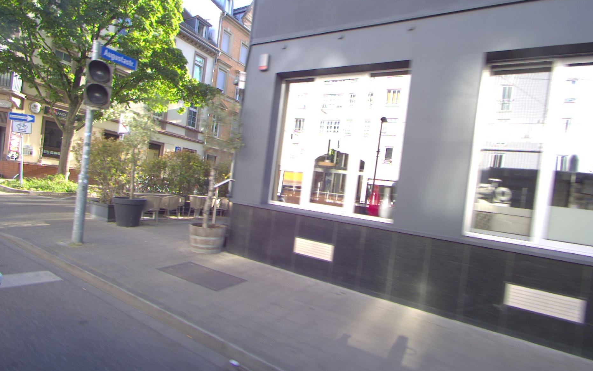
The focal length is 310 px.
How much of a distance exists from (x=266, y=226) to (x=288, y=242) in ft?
1.62

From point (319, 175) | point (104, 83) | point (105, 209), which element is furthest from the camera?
point (319, 175)

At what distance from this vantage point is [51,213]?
340 inches

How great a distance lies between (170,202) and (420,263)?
731cm

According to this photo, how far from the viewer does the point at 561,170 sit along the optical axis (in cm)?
727

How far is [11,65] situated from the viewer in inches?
493

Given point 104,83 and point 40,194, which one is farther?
point 40,194

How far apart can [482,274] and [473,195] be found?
110 cm

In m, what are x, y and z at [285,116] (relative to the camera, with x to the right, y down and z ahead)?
(-0.22, -1.31, 6.29)

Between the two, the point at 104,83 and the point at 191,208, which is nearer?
the point at 104,83

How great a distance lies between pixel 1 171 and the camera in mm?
16216

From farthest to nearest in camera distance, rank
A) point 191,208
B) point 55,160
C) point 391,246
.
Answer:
point 55,160 > point 191,208 > point 391,246

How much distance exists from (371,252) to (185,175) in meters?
8.70

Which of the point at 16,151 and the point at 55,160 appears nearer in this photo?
the point at 16,151

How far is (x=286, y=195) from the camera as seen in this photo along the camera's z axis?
5.88m

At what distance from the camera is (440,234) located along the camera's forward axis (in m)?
4.17

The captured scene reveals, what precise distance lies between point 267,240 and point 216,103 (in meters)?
2.60

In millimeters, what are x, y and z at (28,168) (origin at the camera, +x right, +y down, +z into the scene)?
(-14291, -841, 16728)

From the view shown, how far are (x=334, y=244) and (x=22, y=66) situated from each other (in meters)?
16.1

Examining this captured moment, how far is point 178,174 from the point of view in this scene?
11.2 m

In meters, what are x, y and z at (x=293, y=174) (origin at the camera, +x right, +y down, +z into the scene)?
(-0.06, -0.21, 6.57)

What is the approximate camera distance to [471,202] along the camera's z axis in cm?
431

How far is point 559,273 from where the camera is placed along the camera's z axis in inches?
137
